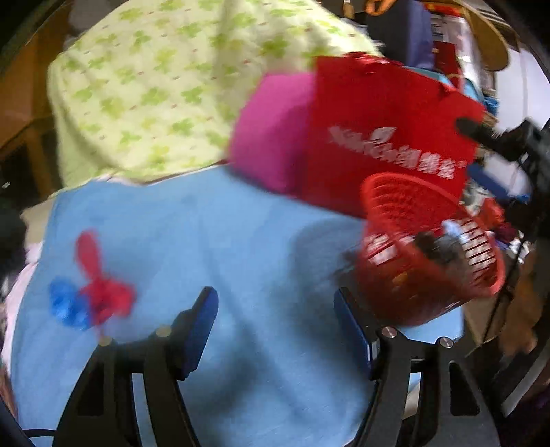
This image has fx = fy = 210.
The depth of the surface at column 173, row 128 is 751 millimeters.
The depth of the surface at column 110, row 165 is 637 millimeters.
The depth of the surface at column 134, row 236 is 388 millimeters.
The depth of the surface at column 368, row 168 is 336 millimeters.
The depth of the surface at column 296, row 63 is 526 millimeters.
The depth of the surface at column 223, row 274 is 308 millimeters.
